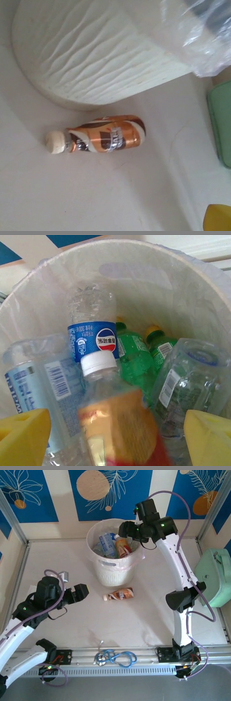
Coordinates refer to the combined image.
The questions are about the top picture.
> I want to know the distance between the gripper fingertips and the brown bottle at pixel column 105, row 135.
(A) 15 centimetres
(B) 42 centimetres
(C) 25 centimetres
(C)
